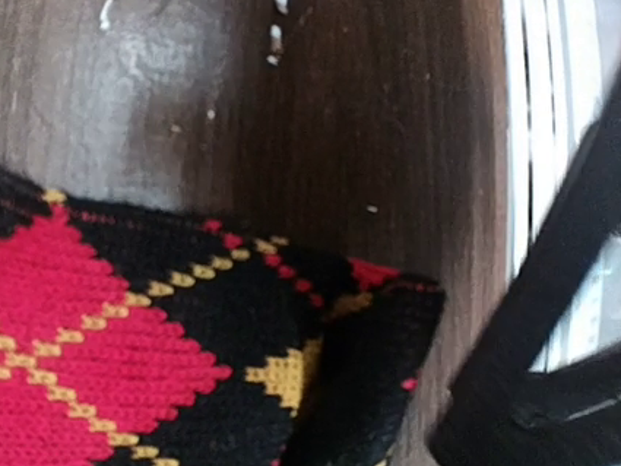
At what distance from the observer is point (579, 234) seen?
0.058 meters

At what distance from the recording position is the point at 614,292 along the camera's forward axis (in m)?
0.276

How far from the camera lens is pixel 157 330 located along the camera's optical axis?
63 millimetres

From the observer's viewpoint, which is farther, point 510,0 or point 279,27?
point 510,0

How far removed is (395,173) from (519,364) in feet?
0.195

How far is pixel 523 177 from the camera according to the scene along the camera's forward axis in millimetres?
167

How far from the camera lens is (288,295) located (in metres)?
0.080

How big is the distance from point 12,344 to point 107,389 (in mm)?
14

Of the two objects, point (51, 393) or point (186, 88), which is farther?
point (186, 88)

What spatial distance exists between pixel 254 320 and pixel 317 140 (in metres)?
0.039

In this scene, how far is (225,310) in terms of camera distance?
0.235 ft

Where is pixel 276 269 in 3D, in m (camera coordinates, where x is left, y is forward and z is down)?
(0.005, 0.080, 0.006)

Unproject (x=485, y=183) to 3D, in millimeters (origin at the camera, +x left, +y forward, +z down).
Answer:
(-55, 147, -16)

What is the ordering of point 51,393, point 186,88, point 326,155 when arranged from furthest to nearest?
point 326,155
point 186,88
point 51,393

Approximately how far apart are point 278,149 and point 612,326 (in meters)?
0.293

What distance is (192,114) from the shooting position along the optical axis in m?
0.076

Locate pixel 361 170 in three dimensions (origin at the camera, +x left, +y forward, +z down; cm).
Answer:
(-1.1, 10.5, -1.4)

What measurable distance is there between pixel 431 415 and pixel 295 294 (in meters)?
0.073

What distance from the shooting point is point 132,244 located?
65 millimetres

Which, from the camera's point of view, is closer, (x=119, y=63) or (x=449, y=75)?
(x=119, y=63)

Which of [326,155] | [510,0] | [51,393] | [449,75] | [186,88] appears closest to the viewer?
[51,393]

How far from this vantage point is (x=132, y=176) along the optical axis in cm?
6.9
